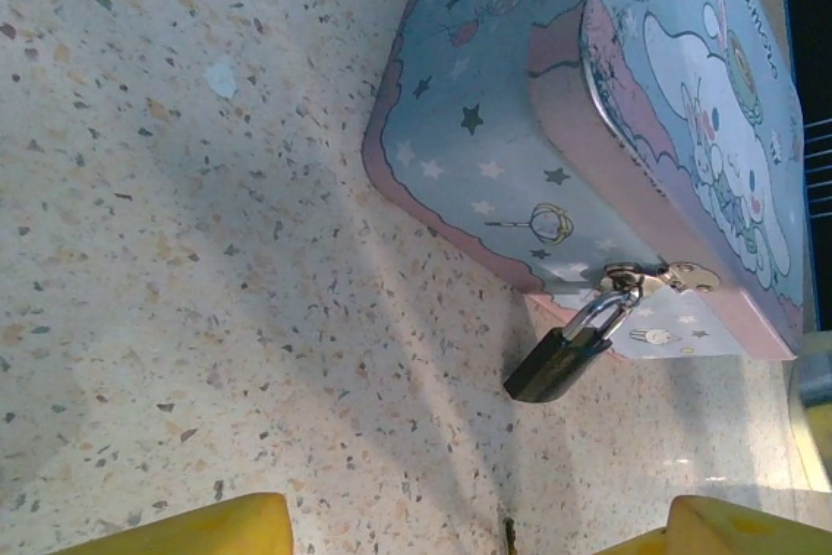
Input: If the end effector wanted to touch the pale blue cartoon-printed tin at (469, 128), how should it shift along each of its own axes (inches)?
Output: left by 0.1 inches; up by 2.0 inches; forward by 3.0 inches
Input: sideways and vertical correction to aim the gripper at the small clasp at (652, 277) (inches)?
Output: right by 2.2 inches; up by 0.1 inches
Input: would 2 inches of forward travel leave the gripper short of the small clasp at (652, 277)
Output: yes
